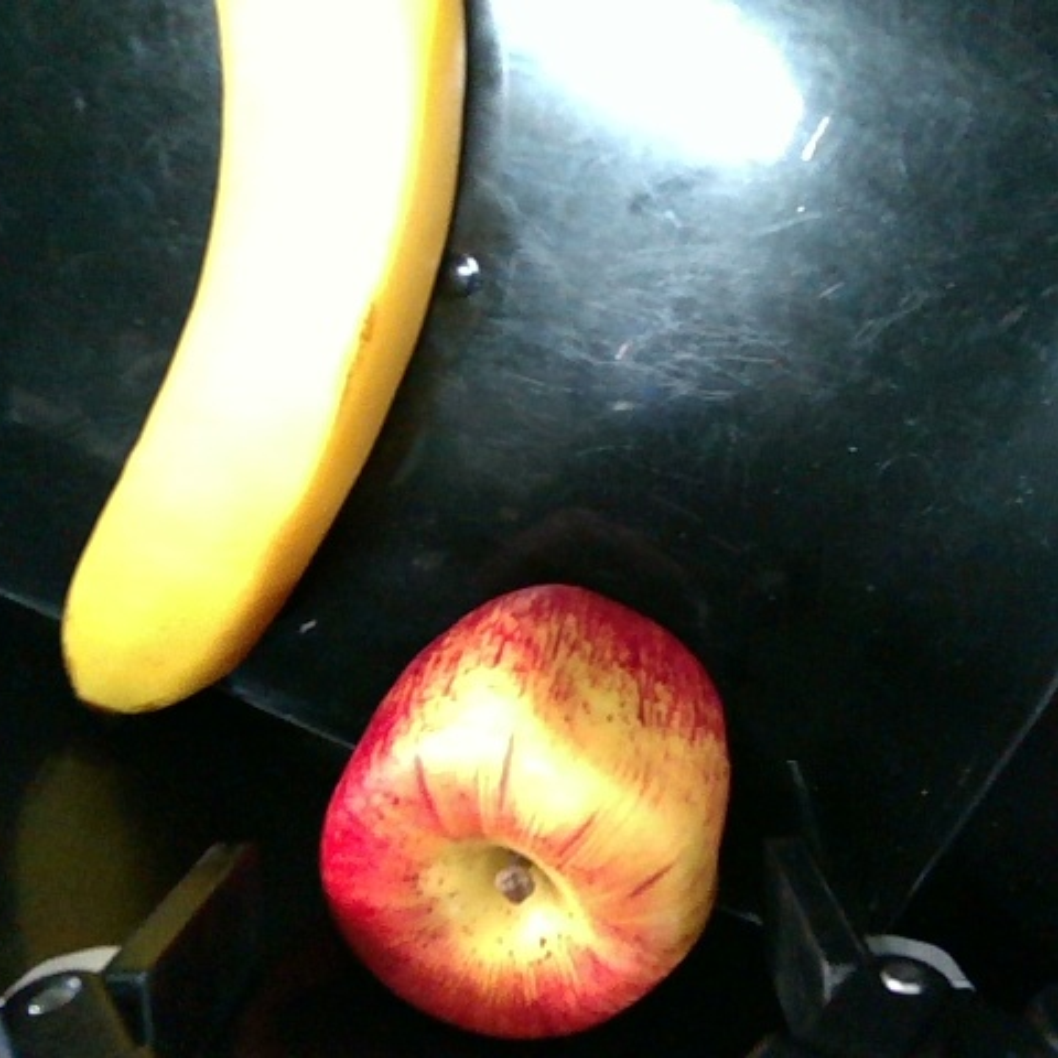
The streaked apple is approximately 65 mm in width.
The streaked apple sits 133 mm from the camera.
